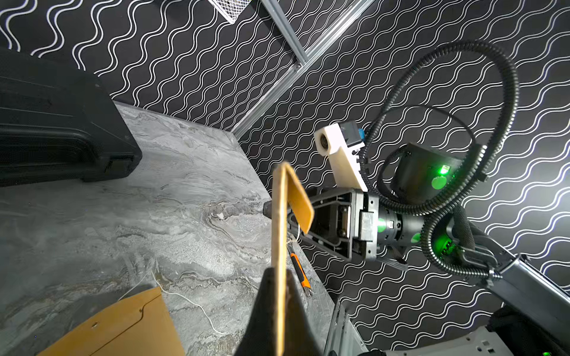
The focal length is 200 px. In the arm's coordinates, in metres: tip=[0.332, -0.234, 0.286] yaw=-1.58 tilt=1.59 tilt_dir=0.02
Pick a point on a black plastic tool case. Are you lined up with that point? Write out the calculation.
Black plastic tool case: at (66, 137)
Where the gripper would land, going straight down: below the picture
Offset right in the picture ≈ -0.197 m
Offset up in the picture ≈ 0.186 m
Picture right, in the arm's axes = (cos(yaw), sin(yaw)) = (cos(-1.58), sin(-1.58)) = (-0.009, -1.000)
Picture up, in the arm's axes = (-sin(yaw), cos(yaw)) = (1.000, -0.009)
Move = offset right × picture right + offset up × picture up = -0.197 × (-0.009, -1.000) + 0.186 × (1.000, -0.009) = (0.188, 0.195) m
Target = tip + move = (0.332, -0.234) + (0.188, 0.195) = (0.520, -0.039) m
Length of the move = √(0.188² + 0.195²) = 0.271 m
Lined up (within 0.02 m)? 0.271 ≥ 0.02, so no
